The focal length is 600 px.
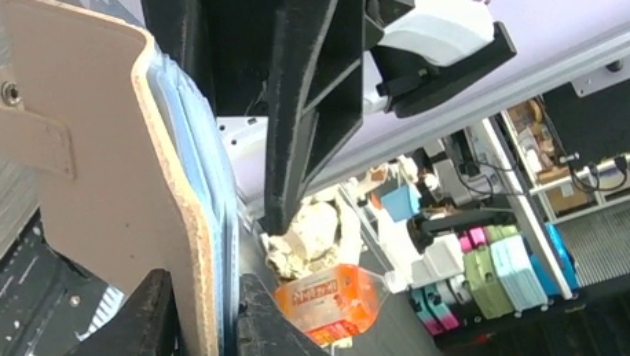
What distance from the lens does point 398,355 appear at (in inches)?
163.47

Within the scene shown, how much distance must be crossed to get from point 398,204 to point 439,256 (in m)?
3.313

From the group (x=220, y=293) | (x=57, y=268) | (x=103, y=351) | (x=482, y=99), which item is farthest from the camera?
(x=482, y=99)

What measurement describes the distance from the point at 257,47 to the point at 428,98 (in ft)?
1.241

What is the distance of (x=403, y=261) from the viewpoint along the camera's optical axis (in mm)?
1572

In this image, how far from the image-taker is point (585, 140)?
1018mm

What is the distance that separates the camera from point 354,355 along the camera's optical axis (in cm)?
344.2

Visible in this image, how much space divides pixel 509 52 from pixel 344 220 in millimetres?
584

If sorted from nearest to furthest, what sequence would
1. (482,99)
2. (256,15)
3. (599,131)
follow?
(256,15)
(482,99)
(599,131)

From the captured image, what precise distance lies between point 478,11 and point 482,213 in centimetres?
105.5

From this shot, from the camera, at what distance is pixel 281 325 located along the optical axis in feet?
0.329

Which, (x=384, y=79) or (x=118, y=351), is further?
(x=384, y=79)

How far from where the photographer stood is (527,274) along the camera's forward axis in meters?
4.553

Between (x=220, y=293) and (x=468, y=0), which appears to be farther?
(x=468, y=0)

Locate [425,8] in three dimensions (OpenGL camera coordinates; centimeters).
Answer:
(7.1, 11.3, -42.3)

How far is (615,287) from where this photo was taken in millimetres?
4805

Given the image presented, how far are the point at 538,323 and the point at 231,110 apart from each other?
5350mm

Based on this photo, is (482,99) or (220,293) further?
(482,99)

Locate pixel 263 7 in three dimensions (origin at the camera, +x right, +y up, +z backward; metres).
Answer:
(-0.019, 0.061, -0.215)

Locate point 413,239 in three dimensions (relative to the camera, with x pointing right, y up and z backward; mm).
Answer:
(244, -162, -1596)

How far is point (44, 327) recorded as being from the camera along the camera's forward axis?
0.502m

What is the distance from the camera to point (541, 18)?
2.736ft

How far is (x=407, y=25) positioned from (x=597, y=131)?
686mm
